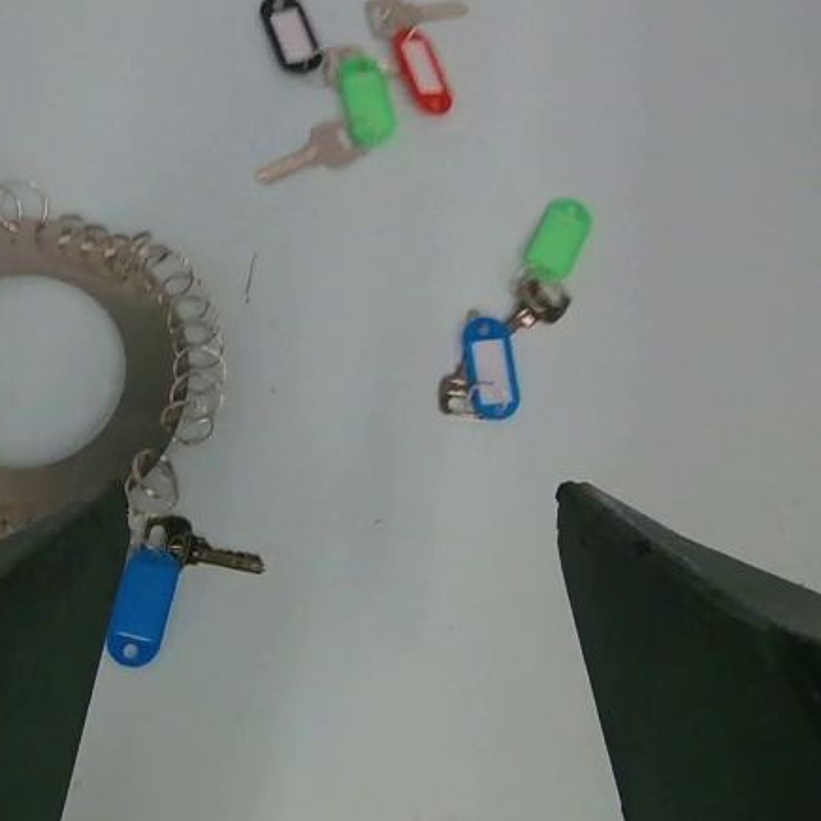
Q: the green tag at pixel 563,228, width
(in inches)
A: Approx. 0.9 in.
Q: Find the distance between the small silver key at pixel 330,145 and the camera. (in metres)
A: Approx. 0.353 m.
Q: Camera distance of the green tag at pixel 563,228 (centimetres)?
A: Approx. 35.5 cm.
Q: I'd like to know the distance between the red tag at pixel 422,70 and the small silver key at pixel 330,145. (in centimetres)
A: Approx. 6.2 cm.
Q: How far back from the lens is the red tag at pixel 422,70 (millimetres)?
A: Approx. 363 mm.
